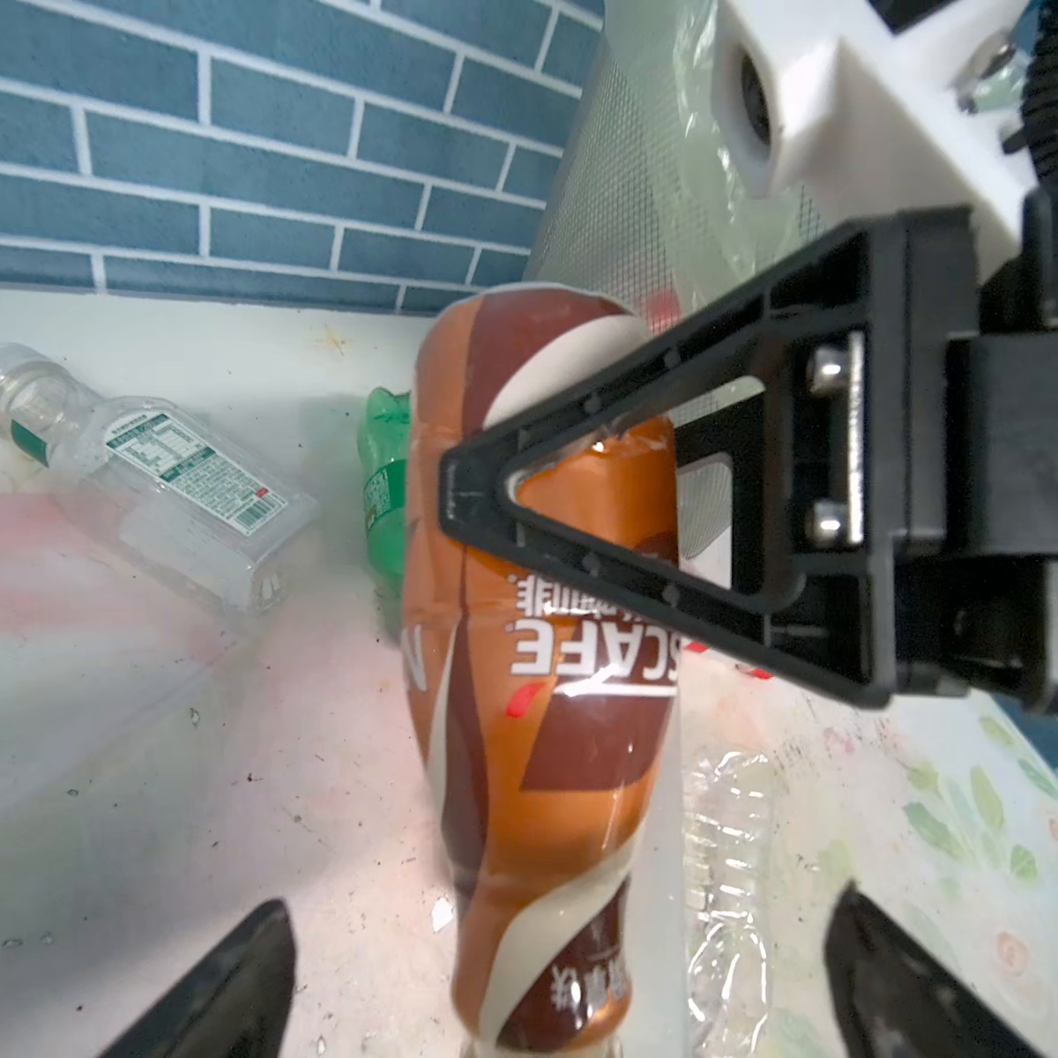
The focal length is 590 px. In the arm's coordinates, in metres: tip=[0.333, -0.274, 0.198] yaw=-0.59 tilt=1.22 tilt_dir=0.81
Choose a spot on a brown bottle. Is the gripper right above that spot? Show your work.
Brown bottle: at (539, 642)
Going straight down, the gripper lands at: (501, 951)
Error right in the picture ≈ -0.009 m, after correcting for the viewing angle (in raw pixels, the point is right of the landing spot)
Error up in the picture ≈ 0.039 m
Picture right, in the arm's axes = (cos(yaw), sin(yaw)) = (cos(-0.59), sin(-0.59)) = (0.831, -0.556)
Picture up, in the arm's axes = (-sin(yaw), cos(yaw)) = (0.556, 0.831)
Move = error right × picture right + error up × picture up = -0.009 × (0.831, -0.556) + 0.039 × (0.556, 0.831) = (0.014, 0.037) m
Target = tip + move = (0.333, -0.274) + (0.014, 0.037) = (0.347, -0.237) m
Distance to move = √(0.014² + 0.037²) = 0.040 m
Lined up (within 0.02 m)? 0.040 ≥ 0.02, so no
